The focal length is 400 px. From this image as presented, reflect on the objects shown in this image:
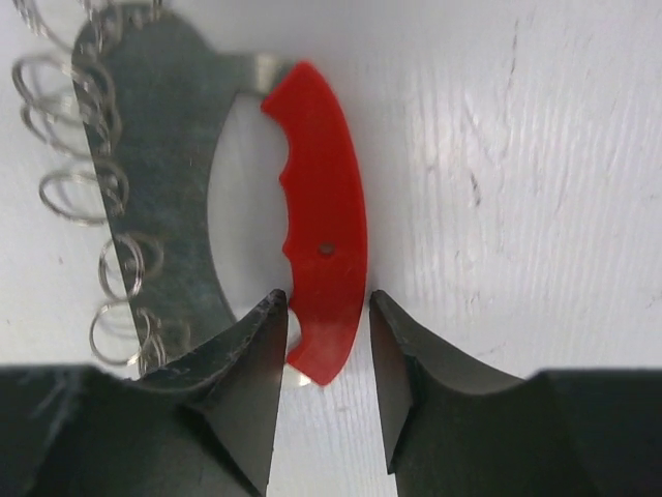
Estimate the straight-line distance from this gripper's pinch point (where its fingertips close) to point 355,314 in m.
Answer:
0.012

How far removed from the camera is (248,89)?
0.405 feet

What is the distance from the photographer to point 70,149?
131mm

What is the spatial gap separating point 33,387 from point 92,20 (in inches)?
4.85

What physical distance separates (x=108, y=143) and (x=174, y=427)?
0.112m

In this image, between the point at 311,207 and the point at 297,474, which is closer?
the point at 311,207

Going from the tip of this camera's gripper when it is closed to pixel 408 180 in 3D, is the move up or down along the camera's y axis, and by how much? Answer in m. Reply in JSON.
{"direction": "up", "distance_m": 0.041}

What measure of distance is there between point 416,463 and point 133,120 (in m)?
0.125

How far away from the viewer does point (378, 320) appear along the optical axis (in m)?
0.125

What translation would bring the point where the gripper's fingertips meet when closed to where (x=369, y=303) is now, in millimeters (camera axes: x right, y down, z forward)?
(16, 2, 4)

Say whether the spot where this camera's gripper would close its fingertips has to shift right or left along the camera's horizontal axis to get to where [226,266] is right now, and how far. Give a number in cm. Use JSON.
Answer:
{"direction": "left", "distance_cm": 3.8}

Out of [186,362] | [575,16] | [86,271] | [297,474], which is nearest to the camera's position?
[186,362]

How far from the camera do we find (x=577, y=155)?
13.1 cm

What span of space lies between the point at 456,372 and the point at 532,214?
8.6 centimetres

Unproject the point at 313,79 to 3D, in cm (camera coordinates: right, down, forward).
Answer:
(-0.6, -5.1, 12.0)

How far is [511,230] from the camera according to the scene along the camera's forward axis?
14.1 cm

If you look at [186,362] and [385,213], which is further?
[385,213]

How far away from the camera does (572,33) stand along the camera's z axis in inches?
4.60

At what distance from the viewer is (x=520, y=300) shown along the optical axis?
0.153 meters

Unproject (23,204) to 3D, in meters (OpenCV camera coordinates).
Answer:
(-0.108, -0.016, 0.139)

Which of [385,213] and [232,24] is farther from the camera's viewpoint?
[385,213]

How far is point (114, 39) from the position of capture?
11.8 centimetres

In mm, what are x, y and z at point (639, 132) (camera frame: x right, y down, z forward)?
(99, -38, 128)

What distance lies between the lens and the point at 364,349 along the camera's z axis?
0.532 feet

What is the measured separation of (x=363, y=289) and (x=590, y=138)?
0.090m

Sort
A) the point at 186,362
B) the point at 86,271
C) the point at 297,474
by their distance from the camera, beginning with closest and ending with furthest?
1. the point at 186,362
2. the point at 86,271
3. the point at 297,474

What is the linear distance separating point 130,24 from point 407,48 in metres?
0.081
